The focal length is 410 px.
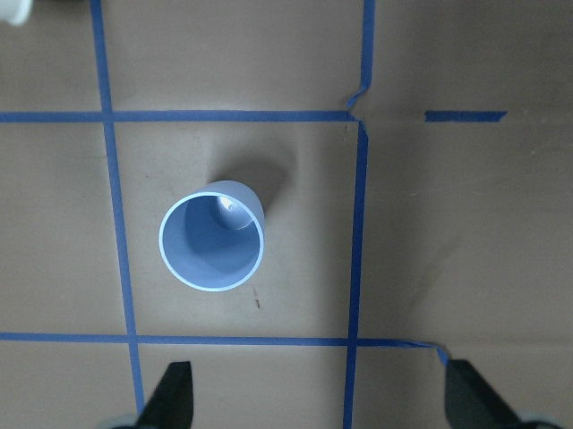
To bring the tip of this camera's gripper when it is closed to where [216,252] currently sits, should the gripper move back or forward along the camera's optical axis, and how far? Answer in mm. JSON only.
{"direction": "forward", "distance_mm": 217}

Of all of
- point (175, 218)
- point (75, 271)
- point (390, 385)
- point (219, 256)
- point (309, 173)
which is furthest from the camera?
point (390, 385)

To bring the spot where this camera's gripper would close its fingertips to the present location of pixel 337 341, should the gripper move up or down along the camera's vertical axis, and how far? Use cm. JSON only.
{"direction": "down", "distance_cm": 8.1}

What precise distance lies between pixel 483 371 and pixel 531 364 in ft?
0.17

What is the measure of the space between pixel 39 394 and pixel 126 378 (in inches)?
4.27

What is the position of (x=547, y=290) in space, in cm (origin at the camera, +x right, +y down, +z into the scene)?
(26.5, 8.0, 42.6)

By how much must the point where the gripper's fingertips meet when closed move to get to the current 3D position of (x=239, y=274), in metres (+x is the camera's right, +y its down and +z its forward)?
(-0.052, -0.010, 0.167)

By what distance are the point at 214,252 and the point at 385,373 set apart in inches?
9.40

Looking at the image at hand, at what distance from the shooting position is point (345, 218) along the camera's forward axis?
0.41 m

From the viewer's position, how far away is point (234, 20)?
36.4 cm

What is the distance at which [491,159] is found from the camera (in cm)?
39.1

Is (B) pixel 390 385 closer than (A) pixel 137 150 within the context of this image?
No

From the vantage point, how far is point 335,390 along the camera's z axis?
0.47 m

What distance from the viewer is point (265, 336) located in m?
0.45

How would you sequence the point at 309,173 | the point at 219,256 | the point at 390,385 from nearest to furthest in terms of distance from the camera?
1. the point at 219,256
2. the point at 309,173
3. the point at 390,385

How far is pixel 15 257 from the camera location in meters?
0.43

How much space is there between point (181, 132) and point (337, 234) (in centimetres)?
18.1

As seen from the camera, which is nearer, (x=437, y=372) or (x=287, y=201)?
(x=287, y=201)

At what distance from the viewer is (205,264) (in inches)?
13.85

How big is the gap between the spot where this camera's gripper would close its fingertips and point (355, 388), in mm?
340

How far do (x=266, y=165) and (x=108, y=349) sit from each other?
0.27 m

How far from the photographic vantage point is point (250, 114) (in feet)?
1.26

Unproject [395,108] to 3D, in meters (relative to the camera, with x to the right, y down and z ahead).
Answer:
(0.096, -0.097, 0.381)

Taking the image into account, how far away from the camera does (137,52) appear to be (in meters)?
0.37

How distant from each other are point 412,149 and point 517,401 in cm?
31.5

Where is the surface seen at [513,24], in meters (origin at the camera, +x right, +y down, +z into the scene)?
(0.194, -0.165, 0.358)

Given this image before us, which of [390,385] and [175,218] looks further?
[390,385]
